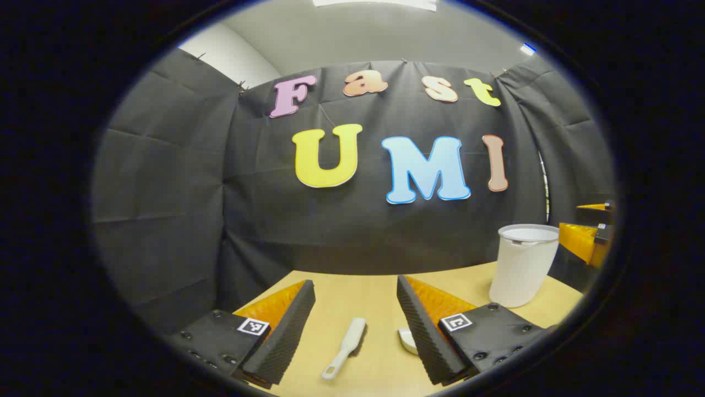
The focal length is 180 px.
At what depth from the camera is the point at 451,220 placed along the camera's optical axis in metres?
0.726

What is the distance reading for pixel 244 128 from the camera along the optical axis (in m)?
0.864

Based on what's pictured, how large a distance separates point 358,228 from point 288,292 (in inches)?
25.53

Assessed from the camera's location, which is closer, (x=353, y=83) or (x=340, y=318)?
(x=340, y=318)

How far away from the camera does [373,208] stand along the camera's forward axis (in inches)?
29.71

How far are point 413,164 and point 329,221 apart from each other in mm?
476

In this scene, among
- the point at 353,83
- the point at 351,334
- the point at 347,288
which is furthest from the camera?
the point at 353,83

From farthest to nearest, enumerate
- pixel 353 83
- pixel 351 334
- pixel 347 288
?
pixel 353 83
pixel 347 288
pixel 351 334

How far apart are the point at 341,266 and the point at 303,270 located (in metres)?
0.187

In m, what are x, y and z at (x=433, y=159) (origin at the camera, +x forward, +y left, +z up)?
(0.751, -0.385, 0.224)

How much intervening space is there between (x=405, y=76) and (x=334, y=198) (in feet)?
3.151

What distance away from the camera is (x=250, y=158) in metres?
0.836

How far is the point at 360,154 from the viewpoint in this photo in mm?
776

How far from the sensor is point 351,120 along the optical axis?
82.6 centimetres

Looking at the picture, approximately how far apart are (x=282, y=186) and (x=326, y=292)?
1.860 feet

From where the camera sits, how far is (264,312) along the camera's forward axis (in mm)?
76

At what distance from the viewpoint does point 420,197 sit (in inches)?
29.27

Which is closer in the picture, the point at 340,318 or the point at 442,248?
the point at 340,318

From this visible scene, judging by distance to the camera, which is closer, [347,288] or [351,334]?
[351,334]

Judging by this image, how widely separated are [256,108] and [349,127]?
0.701 meters

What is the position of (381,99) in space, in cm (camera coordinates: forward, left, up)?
(80.0, -16.0, 62.6)

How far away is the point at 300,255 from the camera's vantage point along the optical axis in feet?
2.491

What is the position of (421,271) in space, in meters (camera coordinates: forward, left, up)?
(0.728, -0.330, -0.377)
